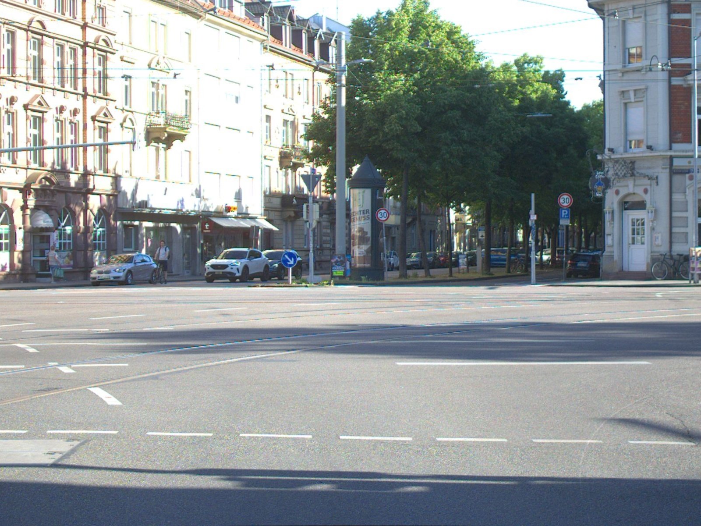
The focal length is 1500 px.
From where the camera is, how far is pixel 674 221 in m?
57.7

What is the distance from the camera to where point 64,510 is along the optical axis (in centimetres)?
802

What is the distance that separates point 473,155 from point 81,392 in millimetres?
56319

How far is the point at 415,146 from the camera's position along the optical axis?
221ft

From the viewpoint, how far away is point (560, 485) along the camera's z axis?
912 cm

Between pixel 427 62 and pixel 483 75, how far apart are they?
114 inches

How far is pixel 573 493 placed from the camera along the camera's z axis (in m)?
8.96

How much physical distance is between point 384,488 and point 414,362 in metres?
8.37

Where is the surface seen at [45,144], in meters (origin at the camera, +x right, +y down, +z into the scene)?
(-11.77, -4.53, 57.91)

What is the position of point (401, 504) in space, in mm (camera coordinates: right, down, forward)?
(284, 1327, 8315)

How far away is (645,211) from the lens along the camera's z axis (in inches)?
2329

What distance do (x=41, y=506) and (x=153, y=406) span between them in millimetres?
4568

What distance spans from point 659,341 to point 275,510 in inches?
527

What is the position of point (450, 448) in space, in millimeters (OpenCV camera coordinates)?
(706, 1300, 10590)

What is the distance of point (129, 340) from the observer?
20.1 metres

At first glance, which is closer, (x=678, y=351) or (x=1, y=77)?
(x=678, y=351)

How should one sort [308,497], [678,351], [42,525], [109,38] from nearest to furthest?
[42,525] → [308,497] → [678,351] → [109,38]

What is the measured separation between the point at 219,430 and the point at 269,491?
8.18ft

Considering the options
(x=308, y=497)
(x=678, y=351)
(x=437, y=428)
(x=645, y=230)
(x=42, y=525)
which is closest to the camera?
(x=42, y=525)

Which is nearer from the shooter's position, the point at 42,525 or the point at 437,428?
the point at 42,525

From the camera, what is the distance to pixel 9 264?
6556 cm

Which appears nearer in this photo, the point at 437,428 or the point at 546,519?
the point at 546,519

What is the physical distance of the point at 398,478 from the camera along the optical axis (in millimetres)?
9202
